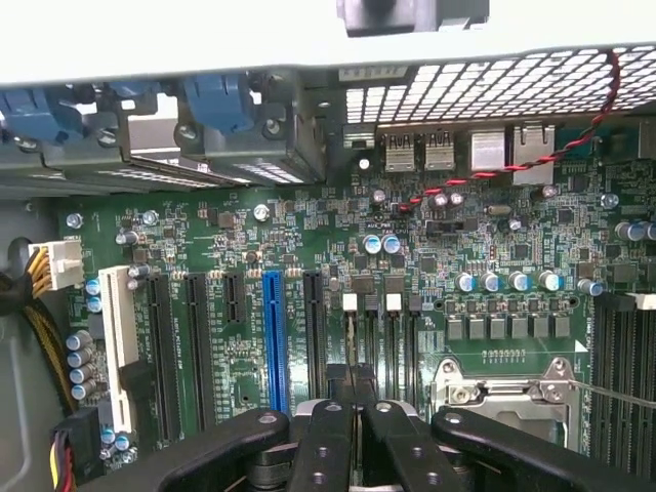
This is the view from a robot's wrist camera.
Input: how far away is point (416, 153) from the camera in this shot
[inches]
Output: 7.6 in
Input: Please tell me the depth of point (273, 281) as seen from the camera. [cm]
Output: 20.3 cm
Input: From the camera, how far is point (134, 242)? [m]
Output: 0.211 m
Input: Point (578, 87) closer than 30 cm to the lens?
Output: yes
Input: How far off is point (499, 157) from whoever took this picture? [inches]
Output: 6.7 in
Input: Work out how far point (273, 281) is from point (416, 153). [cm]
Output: 9.4 cm
